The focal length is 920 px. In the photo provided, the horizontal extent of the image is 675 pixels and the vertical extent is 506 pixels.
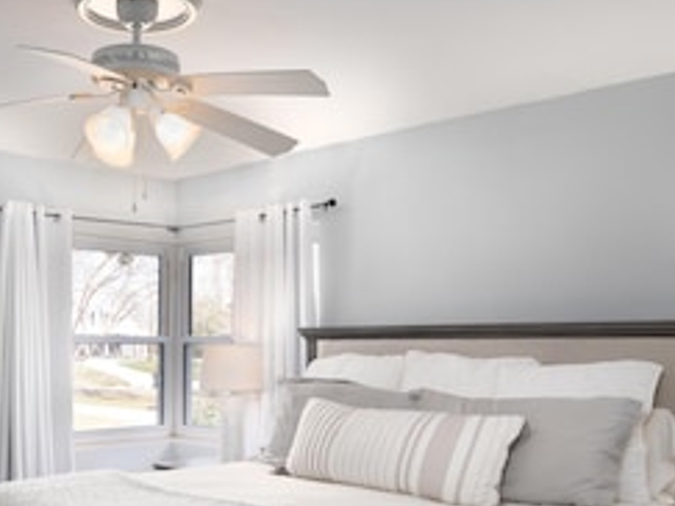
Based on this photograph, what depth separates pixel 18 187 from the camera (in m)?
4.59

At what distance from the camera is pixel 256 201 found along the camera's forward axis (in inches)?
196

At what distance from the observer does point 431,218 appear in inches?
167

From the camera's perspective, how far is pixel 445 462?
2997mm

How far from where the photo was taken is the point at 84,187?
4931 millimetres

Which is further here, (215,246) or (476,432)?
(215,246)

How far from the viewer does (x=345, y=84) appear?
3.62 meters

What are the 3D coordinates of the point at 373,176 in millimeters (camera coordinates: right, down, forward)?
(149, -346, 4455)

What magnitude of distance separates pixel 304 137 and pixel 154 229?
133 cm

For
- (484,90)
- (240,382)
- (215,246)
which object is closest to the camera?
(484,90)

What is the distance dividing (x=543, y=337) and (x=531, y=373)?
25cm

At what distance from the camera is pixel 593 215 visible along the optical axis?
376 centimetres

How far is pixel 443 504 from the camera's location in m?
2.93

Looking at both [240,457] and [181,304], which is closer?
[240,457]

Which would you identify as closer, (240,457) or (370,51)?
(370,51)

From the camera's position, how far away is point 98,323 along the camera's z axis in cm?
514

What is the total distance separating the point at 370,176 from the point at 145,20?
6.26ft

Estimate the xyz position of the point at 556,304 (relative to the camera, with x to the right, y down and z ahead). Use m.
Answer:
(0.86, 0.22, 3.82)

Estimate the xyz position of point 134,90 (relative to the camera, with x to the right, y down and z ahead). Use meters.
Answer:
(-0.59, -0.46, 2.65)

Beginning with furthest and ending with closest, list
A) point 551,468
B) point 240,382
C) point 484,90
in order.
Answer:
point 240,382, point 484,90, point 551,468

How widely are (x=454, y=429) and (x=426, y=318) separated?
113cm

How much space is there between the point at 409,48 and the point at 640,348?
4.40 feet

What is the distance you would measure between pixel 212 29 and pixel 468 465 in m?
1.61
